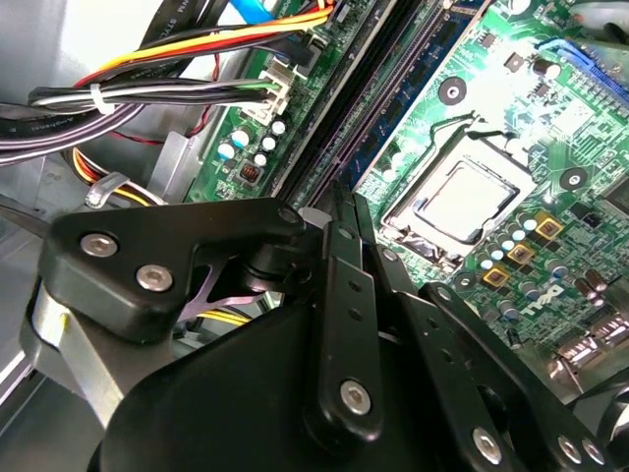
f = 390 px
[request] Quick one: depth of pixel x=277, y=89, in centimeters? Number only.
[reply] 15.1
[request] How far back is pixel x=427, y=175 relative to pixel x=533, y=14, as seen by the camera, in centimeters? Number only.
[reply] 3.6
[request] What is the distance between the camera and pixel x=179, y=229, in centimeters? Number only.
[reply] 8.8
